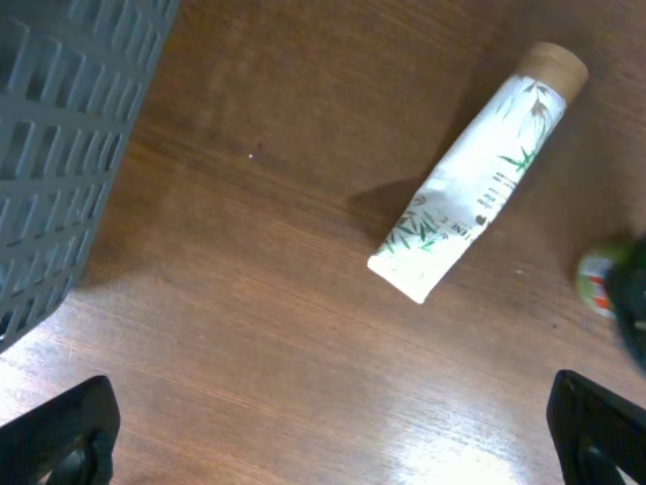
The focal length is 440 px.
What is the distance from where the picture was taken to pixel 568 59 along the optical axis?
0.297m

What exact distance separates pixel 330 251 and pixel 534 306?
185 millimetres

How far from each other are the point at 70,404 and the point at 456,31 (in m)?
0.360

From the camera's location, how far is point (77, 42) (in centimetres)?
20.8

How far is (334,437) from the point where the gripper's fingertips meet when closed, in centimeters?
32.9

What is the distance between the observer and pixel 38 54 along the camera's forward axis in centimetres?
18.4

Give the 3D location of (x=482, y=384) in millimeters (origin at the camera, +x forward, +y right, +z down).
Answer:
(385, 143, 127)

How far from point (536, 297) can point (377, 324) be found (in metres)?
0.140

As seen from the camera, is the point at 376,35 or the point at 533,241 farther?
the point at 533,241

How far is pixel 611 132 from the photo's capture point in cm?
35.2

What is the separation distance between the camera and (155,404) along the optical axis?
38.6 cm

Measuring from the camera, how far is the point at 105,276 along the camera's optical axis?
0.369 metres

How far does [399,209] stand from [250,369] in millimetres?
188

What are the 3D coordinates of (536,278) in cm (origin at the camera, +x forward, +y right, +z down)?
(37.1, 18.4, 3.1)

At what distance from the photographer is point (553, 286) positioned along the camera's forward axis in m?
0.372

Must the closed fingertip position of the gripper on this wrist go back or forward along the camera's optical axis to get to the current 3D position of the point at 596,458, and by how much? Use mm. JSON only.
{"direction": "back", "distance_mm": 17}

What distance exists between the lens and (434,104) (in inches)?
13.75

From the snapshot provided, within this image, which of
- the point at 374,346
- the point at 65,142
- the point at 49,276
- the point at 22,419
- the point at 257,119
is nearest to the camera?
the point at 22,419

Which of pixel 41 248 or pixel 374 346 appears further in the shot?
pixel 374 346

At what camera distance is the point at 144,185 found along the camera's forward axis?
1.175 ft

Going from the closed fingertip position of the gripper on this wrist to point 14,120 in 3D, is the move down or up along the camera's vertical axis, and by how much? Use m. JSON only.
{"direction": "up", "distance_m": 0.085}

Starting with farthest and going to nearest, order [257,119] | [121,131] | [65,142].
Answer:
[257,119], [121,131], [65,142]

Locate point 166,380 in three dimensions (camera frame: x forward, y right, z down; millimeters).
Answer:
(383, -136, 120)

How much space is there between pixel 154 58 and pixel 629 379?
1.593 feet

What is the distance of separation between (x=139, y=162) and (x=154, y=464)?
267mm

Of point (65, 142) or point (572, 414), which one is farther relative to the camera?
point (65, 142)

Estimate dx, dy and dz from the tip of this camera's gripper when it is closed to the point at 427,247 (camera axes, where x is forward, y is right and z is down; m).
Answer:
(0.229, 0.076, -0.030)
